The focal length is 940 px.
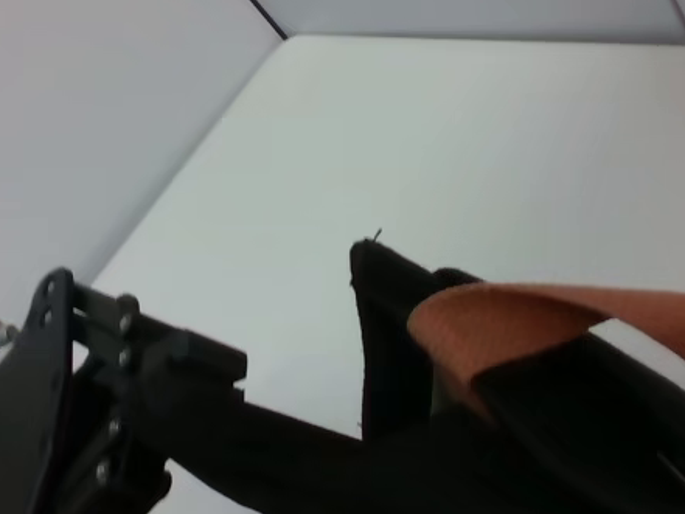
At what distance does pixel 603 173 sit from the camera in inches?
19.77

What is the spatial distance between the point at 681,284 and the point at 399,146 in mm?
243

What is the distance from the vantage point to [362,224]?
601 millimetres

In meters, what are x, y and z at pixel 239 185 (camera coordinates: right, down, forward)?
(-0.079, -0.055, 0.726)

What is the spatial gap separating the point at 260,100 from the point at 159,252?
157mm

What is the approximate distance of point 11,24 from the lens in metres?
0.715

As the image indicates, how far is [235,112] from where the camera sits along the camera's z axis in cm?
80.6

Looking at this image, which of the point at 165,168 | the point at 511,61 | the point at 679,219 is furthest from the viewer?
the point at 165,168

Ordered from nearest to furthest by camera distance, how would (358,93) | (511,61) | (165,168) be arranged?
(511,61)
(358,93)
(165,168)

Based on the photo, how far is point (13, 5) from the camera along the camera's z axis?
712 millimetres

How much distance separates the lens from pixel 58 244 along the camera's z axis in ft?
2.549

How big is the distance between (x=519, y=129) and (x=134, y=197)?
37.5 cm

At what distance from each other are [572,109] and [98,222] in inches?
16.66

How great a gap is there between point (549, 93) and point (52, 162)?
407 mm

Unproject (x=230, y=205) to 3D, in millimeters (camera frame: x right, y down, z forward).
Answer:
(-86, -39, 716)

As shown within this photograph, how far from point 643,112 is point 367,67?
259 millimetres

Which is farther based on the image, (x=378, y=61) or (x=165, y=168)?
(x=165, y=168)

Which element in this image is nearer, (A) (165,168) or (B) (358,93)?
(B) (358,93)

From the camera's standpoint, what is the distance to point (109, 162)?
787mm

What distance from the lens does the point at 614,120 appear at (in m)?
0.521

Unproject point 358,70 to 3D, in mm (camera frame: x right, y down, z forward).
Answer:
(12, -143, 721)

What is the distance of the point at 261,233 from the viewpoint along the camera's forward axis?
0.667 meters

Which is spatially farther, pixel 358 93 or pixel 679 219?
pixel 358 93
